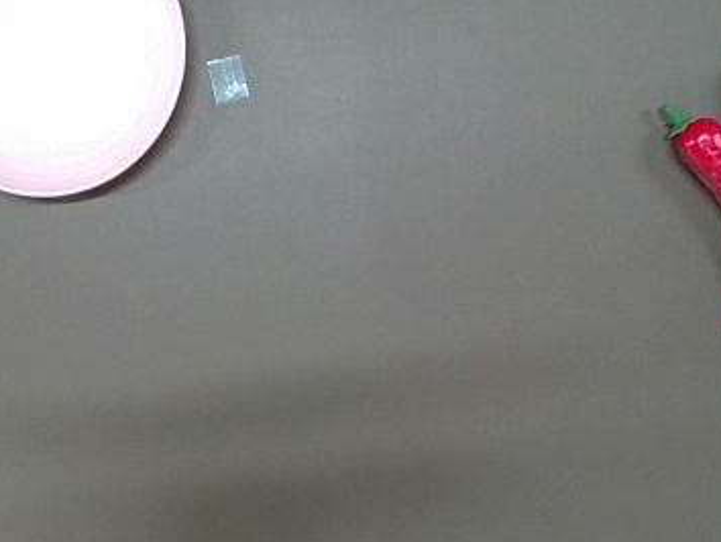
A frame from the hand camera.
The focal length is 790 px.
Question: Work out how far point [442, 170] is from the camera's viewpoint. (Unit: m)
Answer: 0.574 m

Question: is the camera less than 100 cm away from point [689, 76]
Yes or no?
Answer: yes

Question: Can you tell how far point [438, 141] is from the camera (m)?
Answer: 0.572 m

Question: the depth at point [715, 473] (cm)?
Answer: 60.9 cm

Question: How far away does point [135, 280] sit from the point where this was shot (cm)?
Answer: 55.8 cm

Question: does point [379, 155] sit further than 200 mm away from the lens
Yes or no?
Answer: yes

